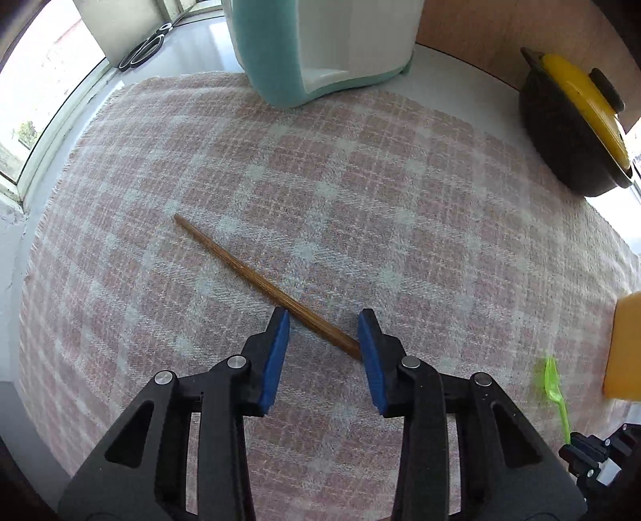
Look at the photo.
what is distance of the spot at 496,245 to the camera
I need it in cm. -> 13.6 cm.
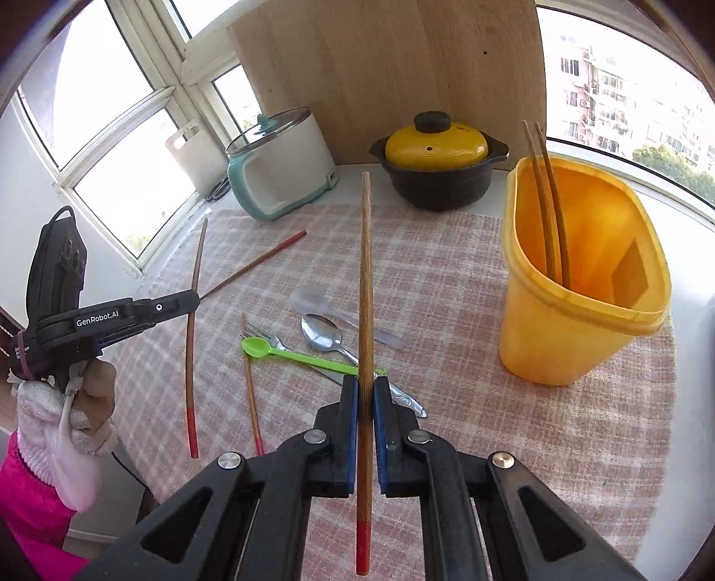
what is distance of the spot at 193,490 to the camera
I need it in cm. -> 5.1 cm.
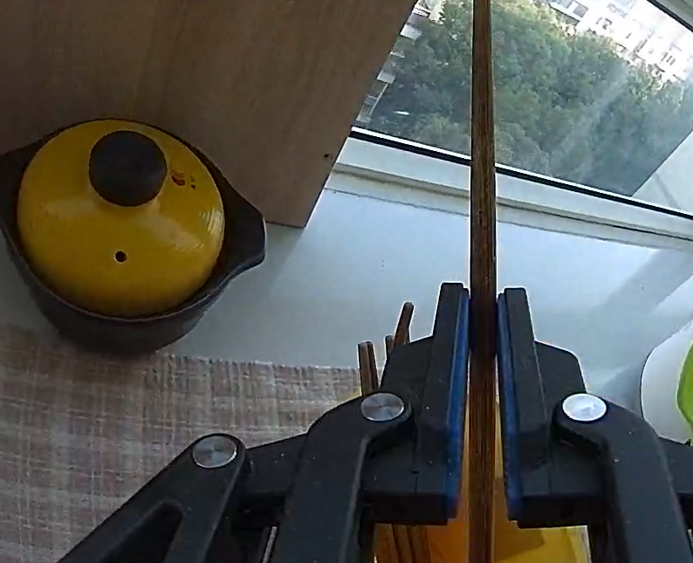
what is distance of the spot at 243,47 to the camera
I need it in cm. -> 34.8 cm.
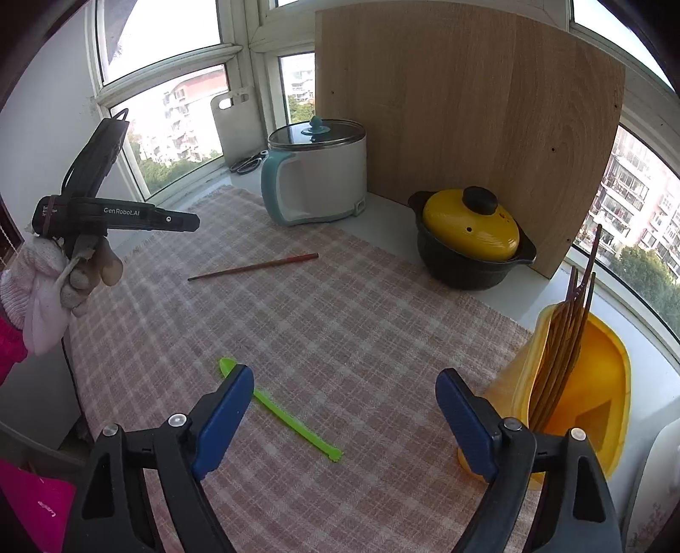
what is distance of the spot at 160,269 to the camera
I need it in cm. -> 40.3 cm.
